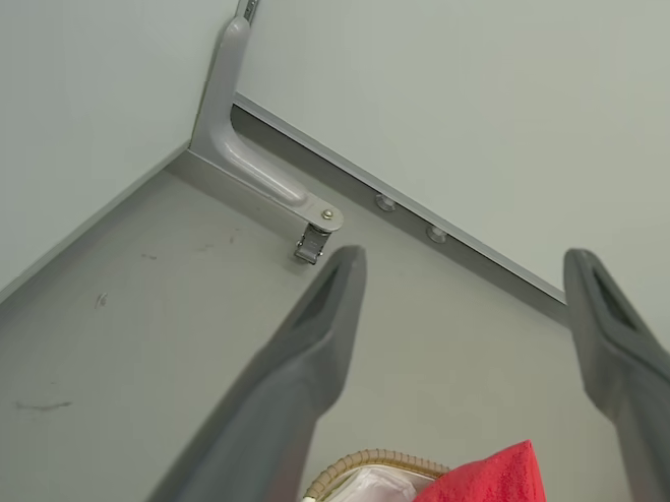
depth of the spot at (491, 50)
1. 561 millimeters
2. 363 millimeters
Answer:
1
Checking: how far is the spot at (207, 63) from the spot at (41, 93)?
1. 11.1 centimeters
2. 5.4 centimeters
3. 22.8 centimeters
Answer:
3
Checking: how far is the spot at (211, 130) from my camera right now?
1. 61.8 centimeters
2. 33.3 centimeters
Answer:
1
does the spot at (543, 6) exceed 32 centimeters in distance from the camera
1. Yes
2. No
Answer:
1
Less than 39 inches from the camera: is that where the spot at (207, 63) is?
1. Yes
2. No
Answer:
1
